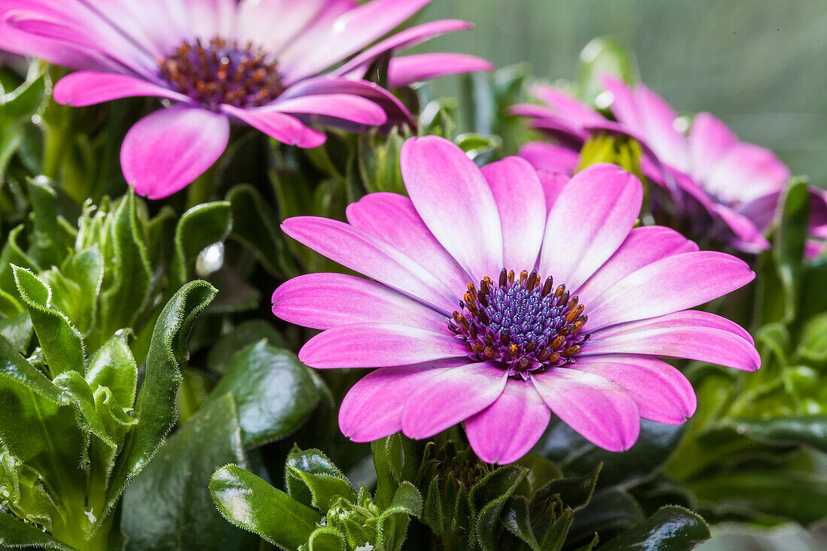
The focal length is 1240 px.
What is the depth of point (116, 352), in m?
0.148
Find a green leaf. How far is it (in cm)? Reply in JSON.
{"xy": [160, 382], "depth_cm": 14.1}
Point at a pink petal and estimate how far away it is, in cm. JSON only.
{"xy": [349, 304], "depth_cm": 14.5}
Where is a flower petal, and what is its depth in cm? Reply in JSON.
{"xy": [371, 259], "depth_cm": 15.1}
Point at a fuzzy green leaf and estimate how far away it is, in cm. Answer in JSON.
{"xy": [262, 508], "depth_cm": 14.2}
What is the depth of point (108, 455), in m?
0.147
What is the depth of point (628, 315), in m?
0.155
